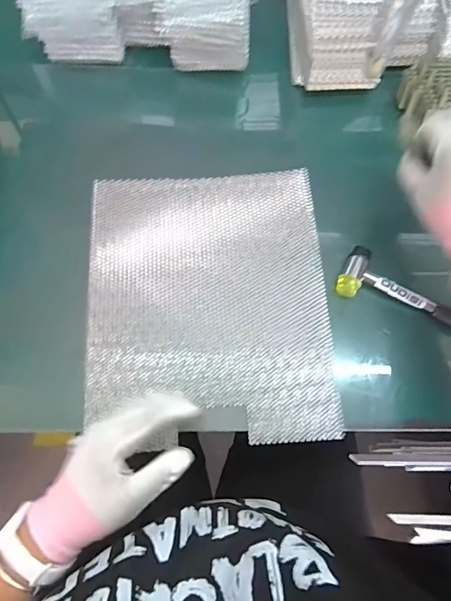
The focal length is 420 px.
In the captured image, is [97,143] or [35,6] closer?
[35,6]

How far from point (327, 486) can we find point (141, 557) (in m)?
0.422

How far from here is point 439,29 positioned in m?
0.568

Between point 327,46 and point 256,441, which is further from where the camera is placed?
point 327,46

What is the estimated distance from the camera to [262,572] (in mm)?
277

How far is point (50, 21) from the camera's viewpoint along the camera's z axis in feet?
1.766

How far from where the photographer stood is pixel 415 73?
557mm

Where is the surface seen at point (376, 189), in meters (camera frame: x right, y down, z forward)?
(0.258, -0.190, 0.722)

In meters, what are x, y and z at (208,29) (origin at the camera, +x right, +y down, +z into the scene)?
(-0.022, -0.339, 0.529)

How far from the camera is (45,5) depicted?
52.4 centimetres

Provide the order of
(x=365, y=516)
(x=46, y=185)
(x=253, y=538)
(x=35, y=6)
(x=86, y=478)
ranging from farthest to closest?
(x=46, y=185)
(x=365, y=516)
(x=35, y=6)
(x=86, y=478)
(x=253, y=538)

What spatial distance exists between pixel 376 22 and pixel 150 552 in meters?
0.622

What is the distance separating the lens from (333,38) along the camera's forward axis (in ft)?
1.762

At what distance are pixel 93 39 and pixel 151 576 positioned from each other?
24.44 inches

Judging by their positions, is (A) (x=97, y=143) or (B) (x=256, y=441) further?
(A) (x=97, y=143)

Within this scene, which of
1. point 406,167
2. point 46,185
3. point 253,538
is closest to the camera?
point 253,538

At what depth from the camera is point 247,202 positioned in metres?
0.539

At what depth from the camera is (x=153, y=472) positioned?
0.334 meters

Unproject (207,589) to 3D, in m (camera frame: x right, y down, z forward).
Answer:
(-0.012, 0.196, 0.286)

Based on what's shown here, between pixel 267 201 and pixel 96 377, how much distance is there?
29.6cm

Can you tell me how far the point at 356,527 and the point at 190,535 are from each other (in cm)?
40.6

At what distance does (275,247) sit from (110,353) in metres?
0.231

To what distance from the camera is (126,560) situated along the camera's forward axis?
298 millimetres
